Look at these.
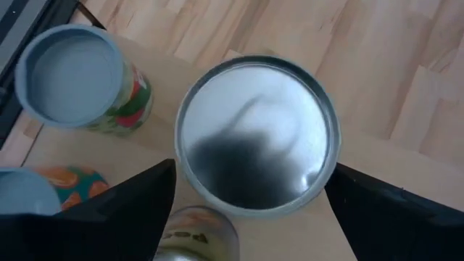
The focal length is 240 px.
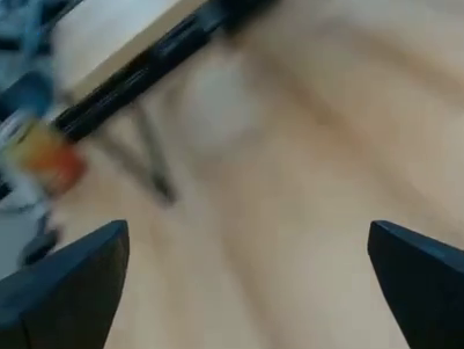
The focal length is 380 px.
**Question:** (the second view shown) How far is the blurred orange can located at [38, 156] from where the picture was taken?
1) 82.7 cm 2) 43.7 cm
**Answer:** 2)

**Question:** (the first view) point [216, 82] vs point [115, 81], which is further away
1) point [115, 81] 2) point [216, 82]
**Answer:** 1)

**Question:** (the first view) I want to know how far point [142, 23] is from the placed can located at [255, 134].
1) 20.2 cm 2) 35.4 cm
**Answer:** 2)

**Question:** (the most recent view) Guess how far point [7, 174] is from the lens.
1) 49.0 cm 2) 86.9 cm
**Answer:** 1)

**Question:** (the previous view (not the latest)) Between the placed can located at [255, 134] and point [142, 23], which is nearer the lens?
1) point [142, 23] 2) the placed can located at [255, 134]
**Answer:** 2)

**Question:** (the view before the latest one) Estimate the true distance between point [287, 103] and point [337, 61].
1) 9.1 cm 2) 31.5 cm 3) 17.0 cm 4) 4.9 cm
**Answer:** 2)

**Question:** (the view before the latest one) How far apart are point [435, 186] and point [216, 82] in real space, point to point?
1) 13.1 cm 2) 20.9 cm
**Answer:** 2)

